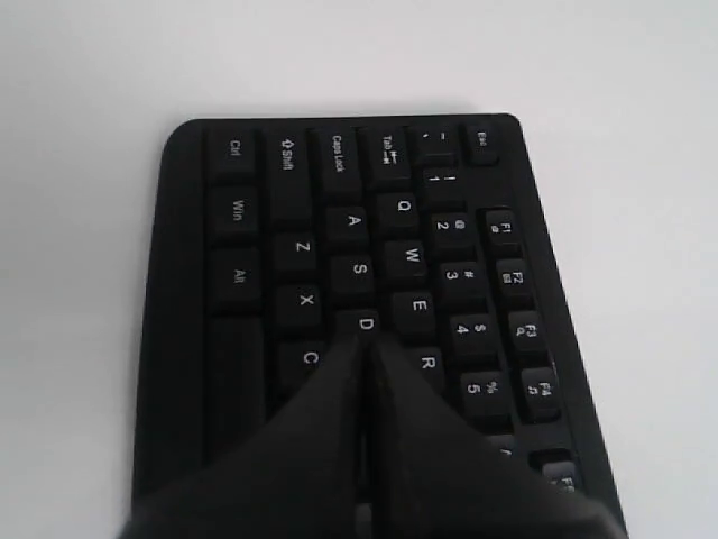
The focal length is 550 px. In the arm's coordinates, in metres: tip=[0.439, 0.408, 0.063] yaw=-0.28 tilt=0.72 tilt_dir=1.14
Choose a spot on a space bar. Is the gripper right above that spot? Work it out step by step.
Space bar: pixel (236, 358)
Where the gripper would land: (329, 419)
Offset right in the image ≈ -0.032 m
Offset up in the image ≈ 0.016 m
Image right, in the arm's axes = (cos(yaw), sin(yaw)) = (cos(-0.28), sin(-0.28)) = (0.961, -0.276)
Image up, in the arm's axes = (-sin(yaw), cos(yaw)) = (0.276, 0.961)
Move = offset right × image right + offset up × image up = -0.032 × (0.961, -0.276) + 0.016 × (0.276, 0.961) = (-0.026, 0.024) m
New position = tip + move = (0.439, 0.408) + (-0.026, 0.024) = (0.413, 0.432) m
Distance to move = √((-0.026)² + 0.024²) = 0.035 m
Lined up (within 0.02 m)? 0.035 ≥ 0.02, so no
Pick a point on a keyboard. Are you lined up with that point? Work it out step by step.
Keyboard: pixel (303, 233)
Where the gripper would land: (329, 419)
Offset right in the image ≈ -0.013 m
Offset up in the image ≈ 0.060 m
Image right, in the arm's axes = (cos(yaw), sin(yaw)) = (cos(-0.28), sin(-0.28)) = (0.961, -0.276)
Image up, in the arm's axes = (-sin(yaw), cos(yaw)) = (0.276, 0.961)
Move = offset right × image right + offset up × image up = -0.013 × (0.961, -0.276) + 0.060 × (0.276, 0.961) = (0.004, 0.061) m
New position = tip + move = (0.439, 0.408) + (0.004, 0.061) = (0.443, 0.469) m
Distance to move = √(0.004² + 0.061²) = 0.061 m
Lined up (within 0.02 m)? 0.061 ≥ 0.02, so no
